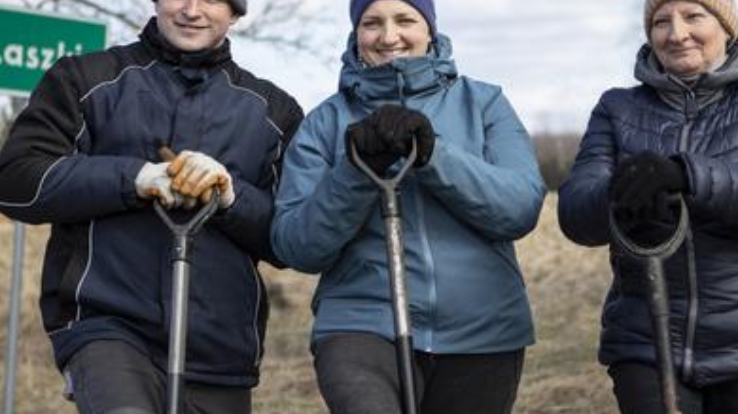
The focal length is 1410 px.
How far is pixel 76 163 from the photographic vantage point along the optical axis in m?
3.99

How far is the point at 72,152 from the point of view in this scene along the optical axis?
4.17 meters

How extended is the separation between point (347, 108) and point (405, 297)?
0.68m

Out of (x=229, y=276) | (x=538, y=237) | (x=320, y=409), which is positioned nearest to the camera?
(x=229, y=276)

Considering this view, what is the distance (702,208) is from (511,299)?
0.60 meters

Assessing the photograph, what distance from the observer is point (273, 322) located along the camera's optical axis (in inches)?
579

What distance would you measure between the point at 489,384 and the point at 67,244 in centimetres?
128

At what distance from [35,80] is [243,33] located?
742 centimetres

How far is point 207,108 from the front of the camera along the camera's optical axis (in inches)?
166

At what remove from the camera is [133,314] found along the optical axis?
3963mm

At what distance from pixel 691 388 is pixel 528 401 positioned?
5.21 metres

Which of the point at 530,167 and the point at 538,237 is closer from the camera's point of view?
the point at 530,167

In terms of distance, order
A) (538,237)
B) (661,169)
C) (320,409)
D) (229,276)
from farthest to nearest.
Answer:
(538,237)
(320,409)
(229,276)
(661,169)

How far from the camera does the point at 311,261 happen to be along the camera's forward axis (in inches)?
151

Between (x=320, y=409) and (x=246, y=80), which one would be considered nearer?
(x=246, y=80)

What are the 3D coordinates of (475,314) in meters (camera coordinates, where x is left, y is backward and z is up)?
(-0.29, -3.80, -0.29)

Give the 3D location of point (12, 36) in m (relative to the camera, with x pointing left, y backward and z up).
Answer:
(2.05, -8.17, 0.98)

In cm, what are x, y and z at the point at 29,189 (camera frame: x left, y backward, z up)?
(96, -401, 5)

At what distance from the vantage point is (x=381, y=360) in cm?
369

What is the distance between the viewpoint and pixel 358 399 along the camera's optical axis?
11.6 feet

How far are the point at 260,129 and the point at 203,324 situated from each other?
2.04 feet

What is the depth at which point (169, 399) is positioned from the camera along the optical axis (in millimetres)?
3767

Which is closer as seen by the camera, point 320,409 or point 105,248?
point 105,248
